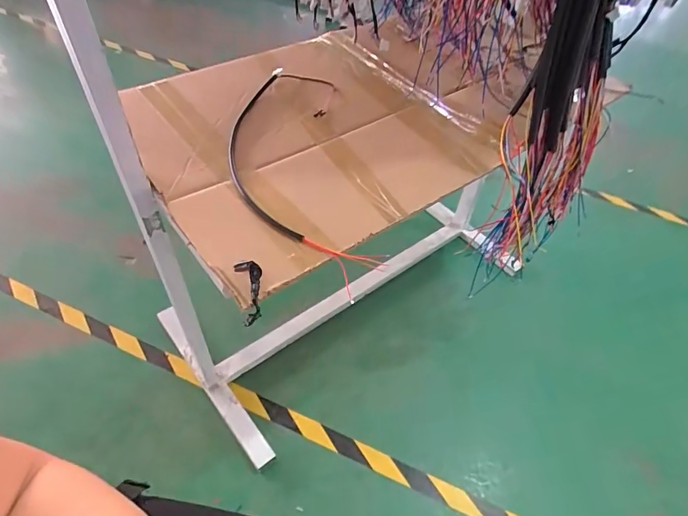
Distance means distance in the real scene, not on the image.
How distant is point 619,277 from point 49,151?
6.227ft

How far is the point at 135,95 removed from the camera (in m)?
0.696

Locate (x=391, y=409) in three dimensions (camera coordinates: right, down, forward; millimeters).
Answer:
(112, 358, 1023)

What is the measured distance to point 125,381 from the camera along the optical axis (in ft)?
3.388

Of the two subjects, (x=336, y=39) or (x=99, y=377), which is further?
(x=99, y=377)

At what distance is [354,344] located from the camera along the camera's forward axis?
112.1 cm

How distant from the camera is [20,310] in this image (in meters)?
1.114

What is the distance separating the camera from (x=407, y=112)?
744 mm

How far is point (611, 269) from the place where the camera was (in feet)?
3.799

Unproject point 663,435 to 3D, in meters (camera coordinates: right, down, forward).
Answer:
(0.734, 0.408, 0.993)

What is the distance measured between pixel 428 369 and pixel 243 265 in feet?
2.356

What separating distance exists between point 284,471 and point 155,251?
555 mm

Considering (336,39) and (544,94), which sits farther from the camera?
(336,39)

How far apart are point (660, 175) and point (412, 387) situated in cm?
132.5

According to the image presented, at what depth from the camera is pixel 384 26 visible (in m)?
0.899

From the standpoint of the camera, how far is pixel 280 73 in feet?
2.435

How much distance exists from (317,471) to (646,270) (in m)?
1.006

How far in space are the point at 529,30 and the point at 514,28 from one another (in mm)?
60

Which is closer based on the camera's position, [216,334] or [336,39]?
[336,39]

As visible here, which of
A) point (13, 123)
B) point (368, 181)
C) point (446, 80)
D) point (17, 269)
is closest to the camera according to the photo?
point (368, 181)

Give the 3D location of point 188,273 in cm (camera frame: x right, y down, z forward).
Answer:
(-35.5, 3.5, 98.6)

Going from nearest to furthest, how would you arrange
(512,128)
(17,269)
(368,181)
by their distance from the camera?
(368,181) < (512,128) < (17,269)

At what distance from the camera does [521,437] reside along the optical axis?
1.070 meters
